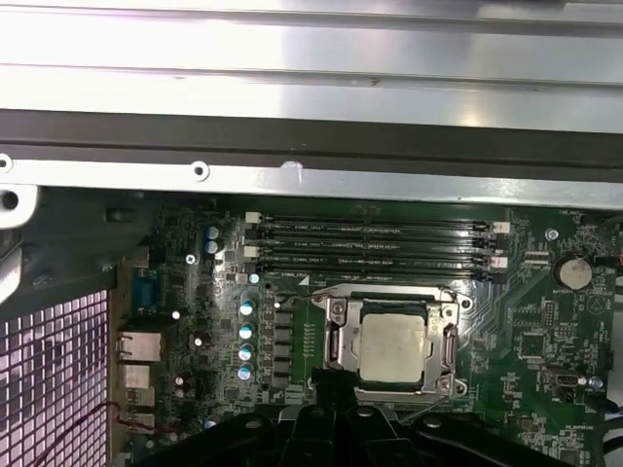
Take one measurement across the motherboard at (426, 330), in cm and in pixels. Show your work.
Physical size: about 30.8 cm
Edge pixels: (123, 327), (610, 333)
Apparent size = sqrt((610 - 123)^2 + (333 - 327)^2) = 487 px
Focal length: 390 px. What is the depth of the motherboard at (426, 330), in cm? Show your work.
Distance from the camera = focal length * physical size / apparent size = 390 * 30.8 / 487 = 24.7 cm
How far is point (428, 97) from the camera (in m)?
0.267
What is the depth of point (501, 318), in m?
0.249
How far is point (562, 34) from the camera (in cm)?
26.2
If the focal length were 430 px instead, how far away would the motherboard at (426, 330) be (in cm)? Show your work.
Distance from the camera = focal length * physical size / apparent size = 430 * 30.8 / 487 = 27.2 cm
